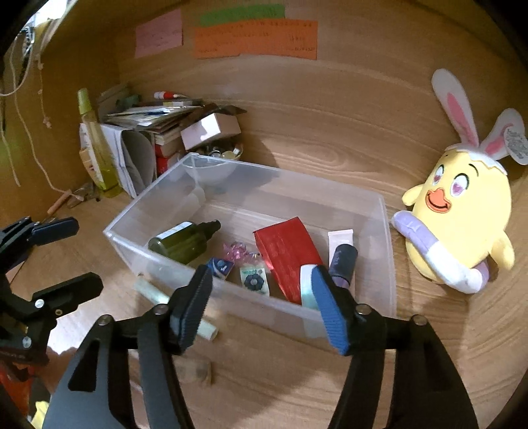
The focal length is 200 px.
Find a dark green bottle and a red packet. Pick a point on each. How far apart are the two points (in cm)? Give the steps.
Dark green bottle: pixel (181, 239), depth ~ 19.2 cm
Red packet: pixel (285, 254), depth ~ 21.1 cm
Difference across the image ~ 10.6 cm
Depth difference = 21.1 - 19.2 = 1.9 cm
Straight-line distance = sqrt(difference across the image**2 + depth difference**2) = sqrt(10.6**2 + 1.9**2) = 10.8 cm
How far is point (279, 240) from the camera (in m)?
0.22
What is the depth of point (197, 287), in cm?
8.6
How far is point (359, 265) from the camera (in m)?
0.21
